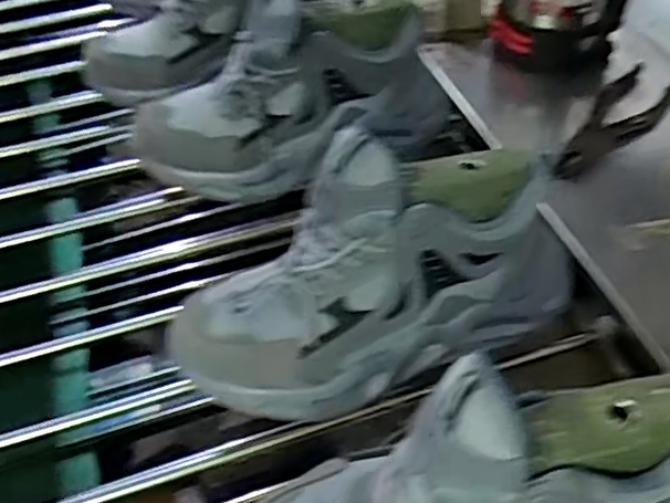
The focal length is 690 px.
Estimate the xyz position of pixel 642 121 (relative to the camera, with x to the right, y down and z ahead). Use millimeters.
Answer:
(300, -127, 661)

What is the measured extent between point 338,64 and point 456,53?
8.01 inches

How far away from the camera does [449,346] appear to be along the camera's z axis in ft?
1.67

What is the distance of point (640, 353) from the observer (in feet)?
1.75

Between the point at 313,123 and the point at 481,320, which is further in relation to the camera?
the point at 313,123

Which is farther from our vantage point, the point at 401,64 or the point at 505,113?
the point at 505,113

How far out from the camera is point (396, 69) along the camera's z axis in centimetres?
64.9

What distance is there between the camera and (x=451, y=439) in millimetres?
315

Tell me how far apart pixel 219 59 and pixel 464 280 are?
39.5 centimetres

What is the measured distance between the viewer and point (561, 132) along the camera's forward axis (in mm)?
785

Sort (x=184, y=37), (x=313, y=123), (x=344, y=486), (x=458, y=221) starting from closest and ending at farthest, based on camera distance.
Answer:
(x=344, y=486) → (x=458, y=221) → (x=313, y=123) → (x=184, y=37)

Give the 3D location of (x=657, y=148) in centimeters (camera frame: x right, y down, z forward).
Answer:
(31.7, -10.1, 66.4)

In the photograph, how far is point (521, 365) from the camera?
53.0 centimetres

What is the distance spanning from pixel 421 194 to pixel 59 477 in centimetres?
64.6

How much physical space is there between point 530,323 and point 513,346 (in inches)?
0.88

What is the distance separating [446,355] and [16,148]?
0.51 m

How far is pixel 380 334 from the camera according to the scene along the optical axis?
0.48m

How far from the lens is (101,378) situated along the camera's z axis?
37.39 inches

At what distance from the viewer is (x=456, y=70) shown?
76.7cm

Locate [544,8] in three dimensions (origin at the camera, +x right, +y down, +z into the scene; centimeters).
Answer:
(21.1, -24.4, 69.0)

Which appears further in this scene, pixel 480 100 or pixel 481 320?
pixel 480 100

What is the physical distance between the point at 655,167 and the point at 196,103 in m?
0.43

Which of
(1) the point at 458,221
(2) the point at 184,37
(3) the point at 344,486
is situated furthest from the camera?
(2) the point at 184,37
